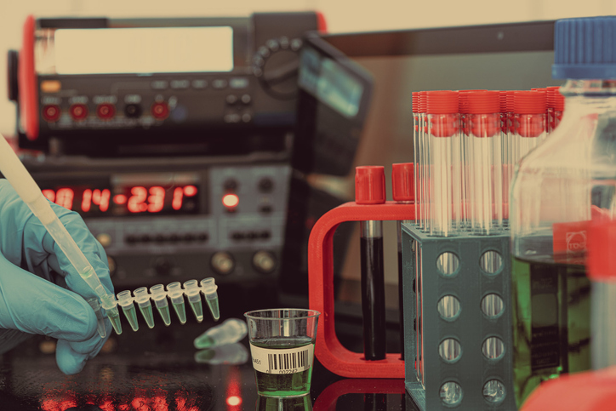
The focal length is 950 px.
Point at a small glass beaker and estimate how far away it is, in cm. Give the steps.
Position in the image: (282, 350)
Opposite edges: (282, 308), (283, 396)
Span in the image = √((283 − 282)² + (396 − 308)²) = 88 px
True span ≈ 4.6 cm
Depth = focal length × true span ÷ span in the image = 950 × 4.6 ÷ 88 = 49.7 cm
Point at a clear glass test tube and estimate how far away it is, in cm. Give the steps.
Position in the image: (444, 162)
Opposite edges: (442, 90), (446, 235)
Span in the image = √((446 − 442)² + (235 − 90)²) = 145 px
True span ≈ 7.2 cm
Depth = focal length × true span ÷ span in the image = 950 × 7.2 ÷ 145 = 47.2 cm
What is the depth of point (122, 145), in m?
0.777
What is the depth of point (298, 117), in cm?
76.2
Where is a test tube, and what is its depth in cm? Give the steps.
Position in the image: (402, 198)
Opposite edges: (402, 358), (403, 162)
Span in the image = √((403 − 402)² + (358 − 162)²) = 196 px
True span ≈ 10.8 cm
Depth = focal length × true span ÷ span in the image = 950 × 10.8 ÷ 196 = 52.3 cm
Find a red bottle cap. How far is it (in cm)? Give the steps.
Position in the image: (369, 185)
Opposite edges: (369, 166), (370, 203)
Span in the image = √((370 − 369)² + (203 − 166)²) = 37 px
True span ≈ 2.1 cm
Depth = focal length × true span ÷ span in the image = 950 × 2.1 ÷ 37 = 53.9 cm
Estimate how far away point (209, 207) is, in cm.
75.7
